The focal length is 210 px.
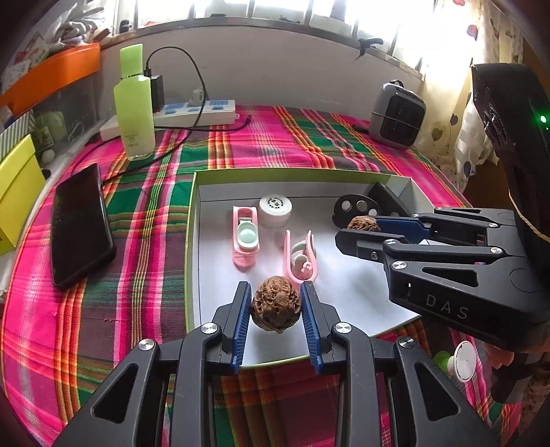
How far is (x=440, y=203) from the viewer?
0.263 meters

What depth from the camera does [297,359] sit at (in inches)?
3.37

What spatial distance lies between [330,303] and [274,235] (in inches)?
2.76

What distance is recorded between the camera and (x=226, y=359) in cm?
6.6

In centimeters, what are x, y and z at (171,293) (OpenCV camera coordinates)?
(-7.1, 4.1, 13.0)

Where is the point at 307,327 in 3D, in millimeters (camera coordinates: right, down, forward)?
(15, 44, 92)

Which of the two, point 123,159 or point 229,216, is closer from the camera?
point 229,216

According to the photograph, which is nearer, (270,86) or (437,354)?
(437,354)

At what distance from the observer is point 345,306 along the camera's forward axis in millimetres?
142

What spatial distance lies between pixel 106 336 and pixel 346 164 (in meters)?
0.319

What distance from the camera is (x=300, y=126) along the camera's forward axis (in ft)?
1.136

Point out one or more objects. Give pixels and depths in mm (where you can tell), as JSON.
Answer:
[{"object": "walnut", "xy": [277, 304], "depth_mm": 100}, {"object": "white box", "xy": [343, 285], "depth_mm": 152}, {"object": "clips", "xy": [244, 237], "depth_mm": 141}, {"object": "phone", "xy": [80, 223]}, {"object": "tablecloth", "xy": [261, 137], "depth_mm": 286}]

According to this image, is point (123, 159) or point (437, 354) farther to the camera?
point (123, 159)

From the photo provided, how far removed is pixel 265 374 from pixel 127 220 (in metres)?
0.172

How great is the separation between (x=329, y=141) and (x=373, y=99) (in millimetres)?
372

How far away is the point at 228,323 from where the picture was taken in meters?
0.082

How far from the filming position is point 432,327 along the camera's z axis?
133mm

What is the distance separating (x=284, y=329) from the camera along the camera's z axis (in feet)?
0.339
